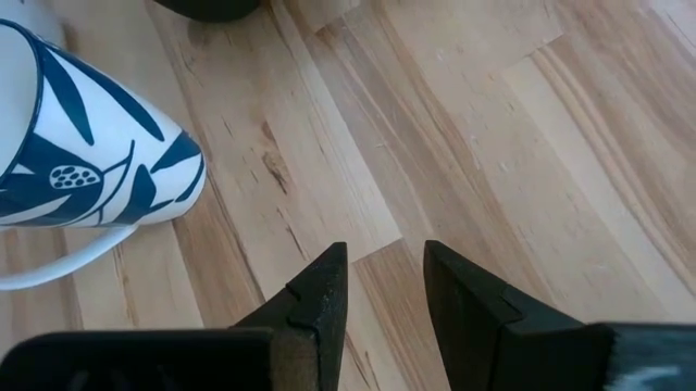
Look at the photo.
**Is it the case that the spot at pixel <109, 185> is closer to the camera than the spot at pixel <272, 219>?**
yep

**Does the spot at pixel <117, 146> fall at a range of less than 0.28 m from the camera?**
yep

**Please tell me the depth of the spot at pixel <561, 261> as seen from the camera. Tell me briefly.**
Maybe 0.168 m.

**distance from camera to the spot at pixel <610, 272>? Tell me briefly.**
0.162 m or so.

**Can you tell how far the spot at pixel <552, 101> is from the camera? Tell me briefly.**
I'd estimate 0.182 m.

